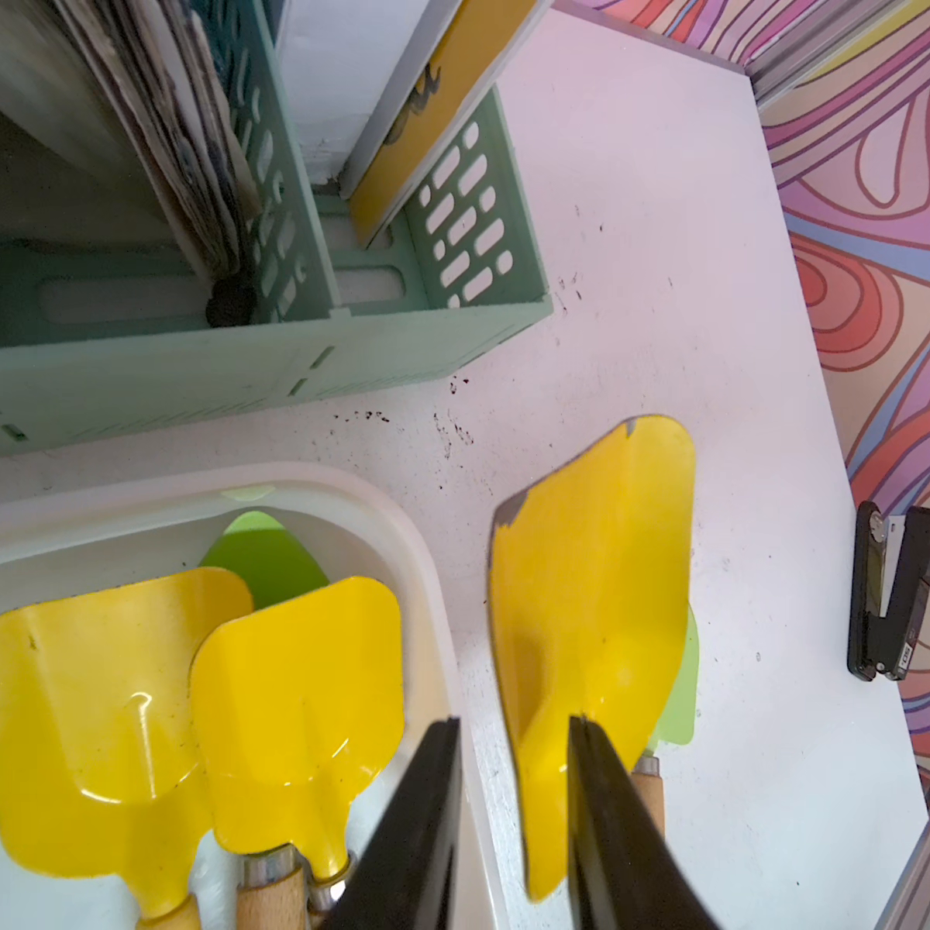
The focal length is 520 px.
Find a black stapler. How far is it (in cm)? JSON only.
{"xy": [898, 547], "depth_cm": 47.7}
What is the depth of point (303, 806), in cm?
18.8
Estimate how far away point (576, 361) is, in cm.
32.5
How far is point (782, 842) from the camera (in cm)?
37.7
